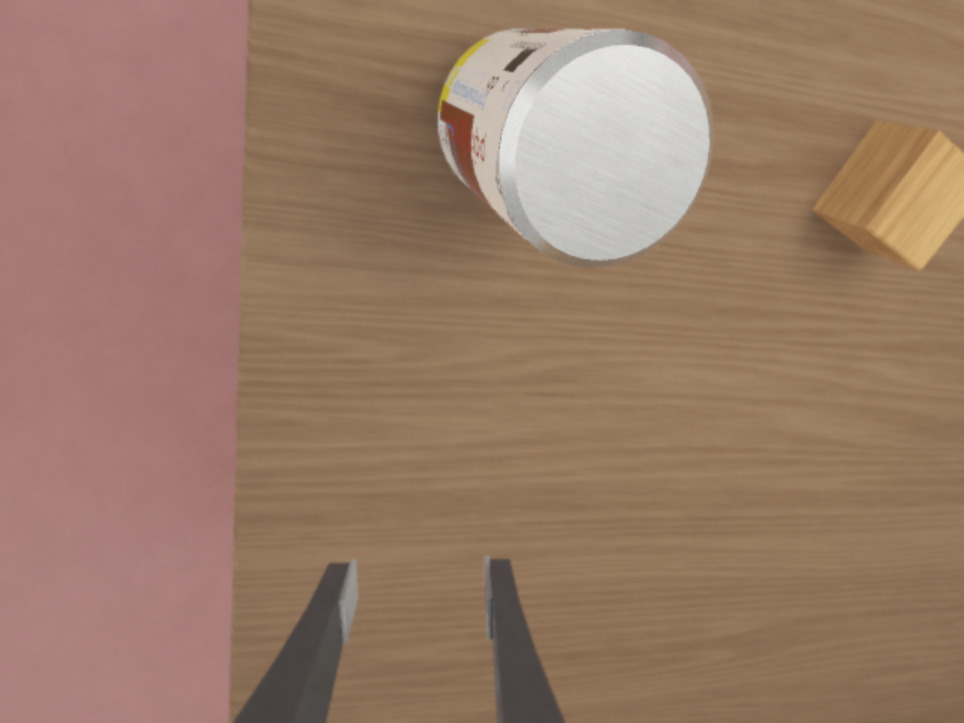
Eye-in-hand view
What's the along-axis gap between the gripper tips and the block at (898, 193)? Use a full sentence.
The block at (898, 193) lies ahead of the gripper tips, along the gripper axis, by 209 mm.

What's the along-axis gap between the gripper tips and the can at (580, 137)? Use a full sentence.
The can at (580, 137) lies ahead of the gripper tips, along the gripper axis, by 95 mm.

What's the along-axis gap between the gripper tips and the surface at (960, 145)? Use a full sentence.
The surface at (960, 145) lies ahead of the gripper tips, along the gripper axis, by 263 mm.

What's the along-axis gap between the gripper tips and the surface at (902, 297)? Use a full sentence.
The surface at (902, 297) lies ahead of the gripper tips, along the gripper axis, by 277 mm.

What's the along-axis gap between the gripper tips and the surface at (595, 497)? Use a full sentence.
The surface at (595, 497) lies ahead of the gripper tips, along the gripper axis, by 259 mm.

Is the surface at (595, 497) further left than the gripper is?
no

